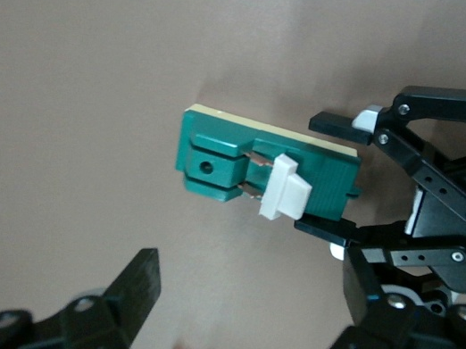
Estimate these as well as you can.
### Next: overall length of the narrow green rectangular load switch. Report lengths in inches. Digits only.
4.7

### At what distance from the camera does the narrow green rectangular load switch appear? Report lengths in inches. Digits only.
8.0

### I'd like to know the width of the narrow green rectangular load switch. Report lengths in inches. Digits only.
1.9

